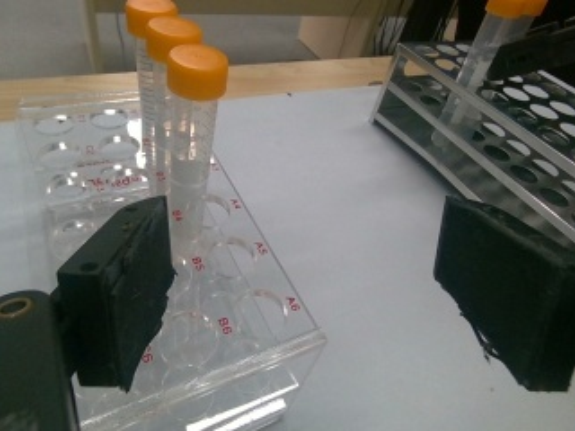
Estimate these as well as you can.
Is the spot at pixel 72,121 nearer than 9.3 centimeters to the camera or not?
nope
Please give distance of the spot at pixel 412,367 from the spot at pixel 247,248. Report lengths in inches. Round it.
5 inches
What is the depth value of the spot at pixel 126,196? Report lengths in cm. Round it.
Maybe 15 centimeters.
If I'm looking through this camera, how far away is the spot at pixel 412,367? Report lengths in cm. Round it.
That's 20 centimeters.
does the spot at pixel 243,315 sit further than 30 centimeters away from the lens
nope
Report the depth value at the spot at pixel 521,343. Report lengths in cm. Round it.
It's roughly 8 centimeters from the lens.
